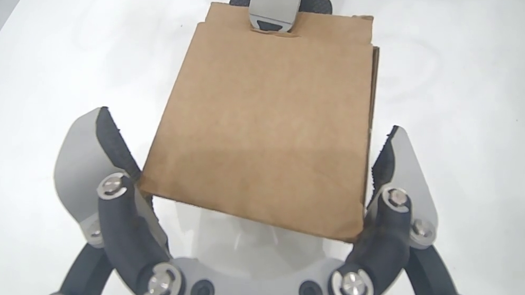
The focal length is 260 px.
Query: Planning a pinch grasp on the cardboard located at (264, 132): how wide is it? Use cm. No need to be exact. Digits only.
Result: 8
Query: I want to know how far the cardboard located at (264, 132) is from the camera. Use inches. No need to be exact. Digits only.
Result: 4
